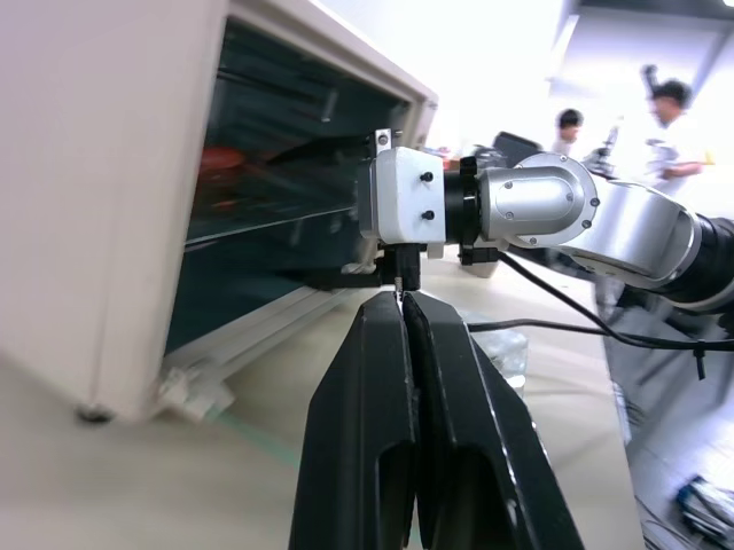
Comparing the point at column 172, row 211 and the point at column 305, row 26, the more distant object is the point at column 305, row 26.
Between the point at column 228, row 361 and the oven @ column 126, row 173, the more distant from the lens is the point at column 228, row 361.
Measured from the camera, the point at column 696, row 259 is 27.6 cm away.
